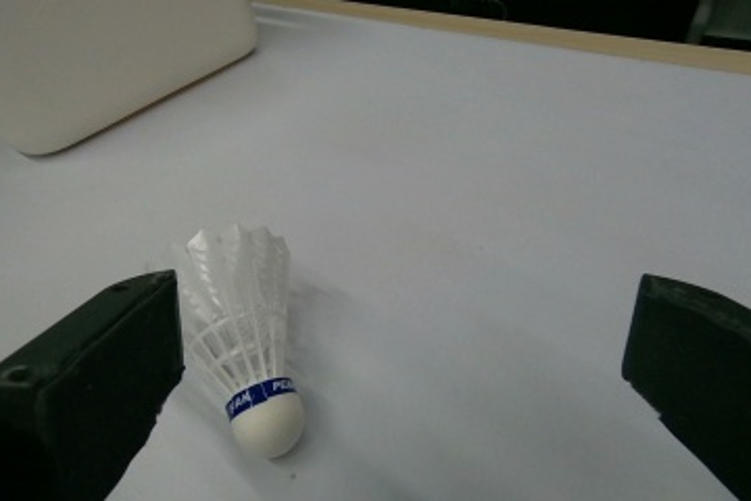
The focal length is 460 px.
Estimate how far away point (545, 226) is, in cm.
22.3
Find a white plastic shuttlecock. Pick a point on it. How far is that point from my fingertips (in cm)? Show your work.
Where the fingertips would meet: pixel (391, 276), depth: about 11.2 cm
White plastic shuttlecock: pixel (232, 264), depth: about 16.9 cm
Ahead = object depth - fingertip depth = 16.9 - 11.2 = 5.7 cm
Right of the fingertips: about -5.5 cm
Down from the fingertips: about -0.1 cm
Distance = sqrt(ahead^2 + right^2 + down^2) = sqrt(5.7^2 + (-5.5)^2 + (-0.1)^2) = 7.9 cm
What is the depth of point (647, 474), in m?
0.141
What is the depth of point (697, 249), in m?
0.199
